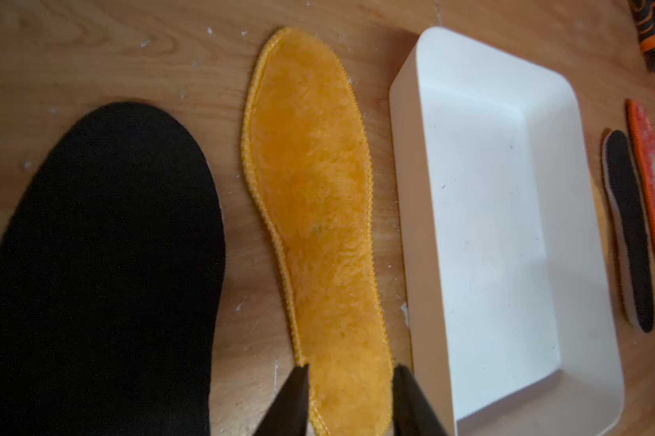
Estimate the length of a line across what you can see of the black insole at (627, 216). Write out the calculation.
Real size ≈ 24.0 cm
Edge pixels: (613, 131), (646, 331)
Apparent size = sqrt((646 - 613)^2 + (331 - 131)^2) = 203 px
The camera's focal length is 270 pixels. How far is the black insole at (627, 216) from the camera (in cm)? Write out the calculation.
Depth = focal length * real size / apparent size = 270 * 24.0 / 203 = 31.9 cm
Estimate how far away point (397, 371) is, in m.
0.088
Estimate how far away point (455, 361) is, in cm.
19.2
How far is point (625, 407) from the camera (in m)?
0.300
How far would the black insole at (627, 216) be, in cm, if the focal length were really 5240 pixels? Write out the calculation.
Depth = focal length * real size / apparent size = 5240 * 24.0 / 203 = 619.5 cm
